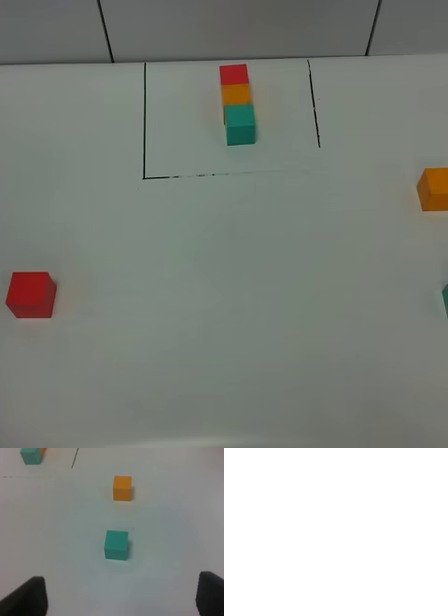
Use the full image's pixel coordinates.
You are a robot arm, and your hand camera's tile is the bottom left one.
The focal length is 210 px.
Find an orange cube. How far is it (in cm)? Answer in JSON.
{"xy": [122, 488], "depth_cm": 45.5}
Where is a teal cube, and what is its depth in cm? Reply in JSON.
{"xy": [116, 545], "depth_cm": 37.0}
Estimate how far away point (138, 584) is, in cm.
36.1
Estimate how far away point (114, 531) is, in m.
0.385
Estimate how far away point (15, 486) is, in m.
0.535
